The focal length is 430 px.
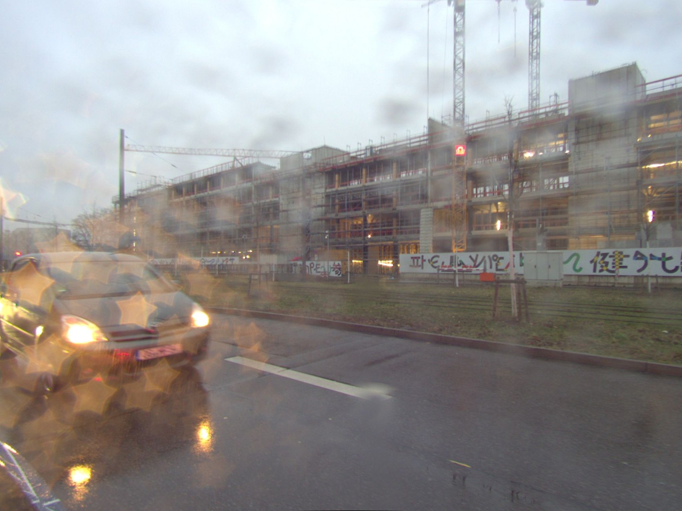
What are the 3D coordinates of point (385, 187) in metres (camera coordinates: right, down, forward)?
(5.96, -8.87, 56.37)

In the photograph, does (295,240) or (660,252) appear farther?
(295,240)

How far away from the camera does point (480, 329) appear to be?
29.5 ft

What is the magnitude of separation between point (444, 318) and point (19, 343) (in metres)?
9.66

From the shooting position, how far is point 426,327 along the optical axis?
8.82 metres

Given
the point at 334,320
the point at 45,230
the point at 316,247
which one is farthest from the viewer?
the point at 316,247

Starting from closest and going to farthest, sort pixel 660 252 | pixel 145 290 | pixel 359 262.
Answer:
pixel 145 290, pixel 660 252, pixel 359 262

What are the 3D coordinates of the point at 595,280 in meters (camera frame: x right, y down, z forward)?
(20.43, 1.99, 33.52)

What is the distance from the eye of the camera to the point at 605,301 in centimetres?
1720

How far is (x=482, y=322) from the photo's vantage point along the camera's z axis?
34.4 feet

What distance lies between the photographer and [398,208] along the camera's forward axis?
5599cm

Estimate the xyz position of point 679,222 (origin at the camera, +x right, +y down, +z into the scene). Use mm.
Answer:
(28005, -2606, 34304)

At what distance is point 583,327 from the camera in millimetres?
10041

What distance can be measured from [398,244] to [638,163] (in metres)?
27.7

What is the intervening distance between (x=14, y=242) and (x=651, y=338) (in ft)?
205

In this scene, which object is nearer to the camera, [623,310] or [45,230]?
[623,310]

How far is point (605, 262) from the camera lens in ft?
108

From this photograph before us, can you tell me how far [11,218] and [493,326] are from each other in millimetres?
65094

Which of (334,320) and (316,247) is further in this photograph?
(316,247)

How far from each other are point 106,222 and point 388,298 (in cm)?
2231

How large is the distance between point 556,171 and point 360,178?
29.7 meters

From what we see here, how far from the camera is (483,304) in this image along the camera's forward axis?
16.8 metres

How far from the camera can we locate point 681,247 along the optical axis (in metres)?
29.6
